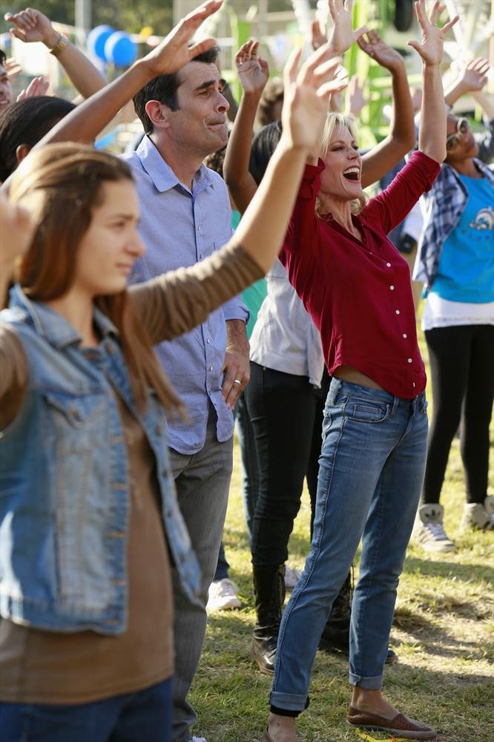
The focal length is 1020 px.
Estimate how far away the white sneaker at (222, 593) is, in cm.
456.2
